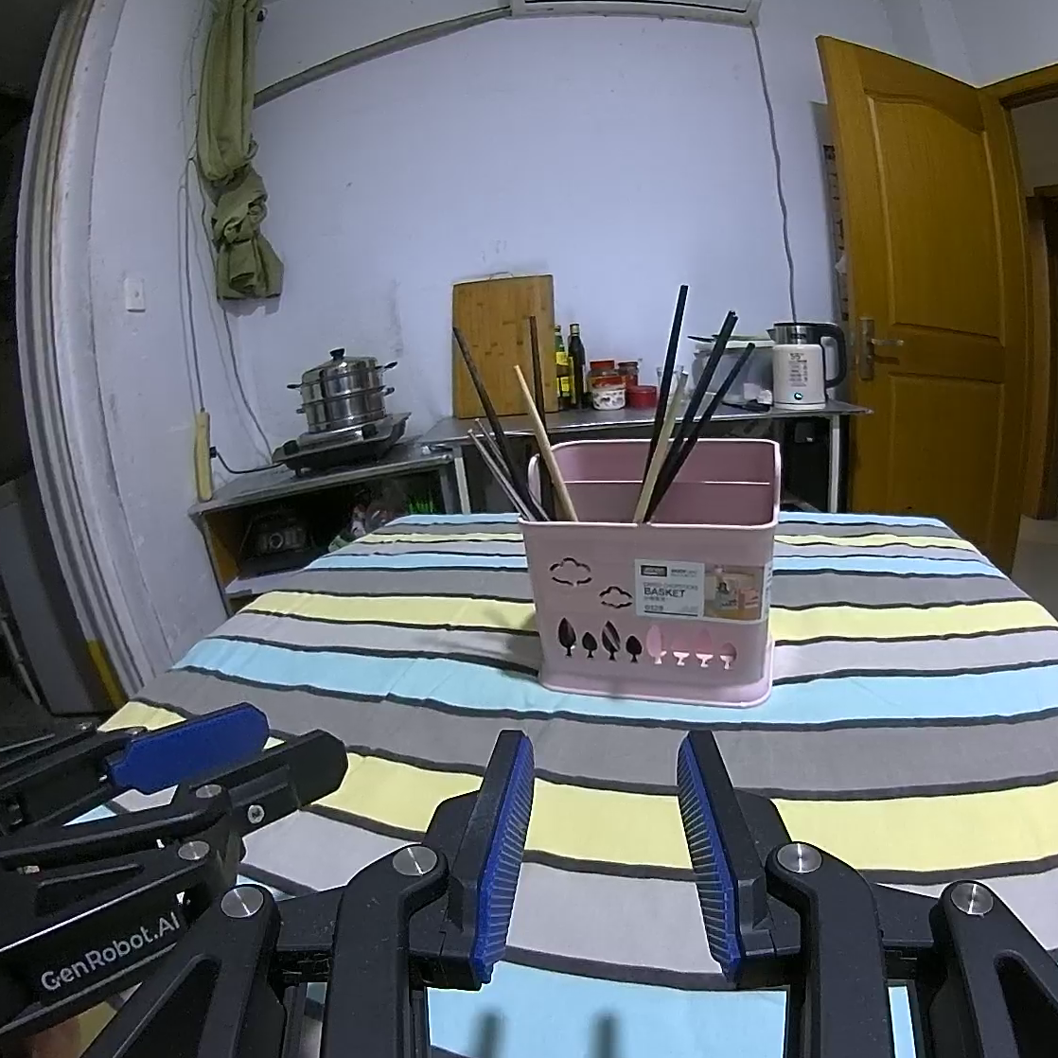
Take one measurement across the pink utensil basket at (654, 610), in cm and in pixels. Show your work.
Actual span ≈ 13.9 cm
Edge pixels: (527, 562), (770, 573)
Apparent span = √((770 - 527)² + (573 - 562)²) = 243 px
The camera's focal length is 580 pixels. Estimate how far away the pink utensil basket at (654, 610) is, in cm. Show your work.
Distance from the camera = focal length · actual span / apparent span = 580 · 13.9 / 243 = 33.2 cm
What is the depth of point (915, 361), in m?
1.49
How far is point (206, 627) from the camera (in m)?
1.32
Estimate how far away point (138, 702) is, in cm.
36.6
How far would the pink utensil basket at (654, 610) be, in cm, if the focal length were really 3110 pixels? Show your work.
Distance from the camera = focal length · actual span / apparent span = 3110 · 13.9 / 243 = 177.9 cm
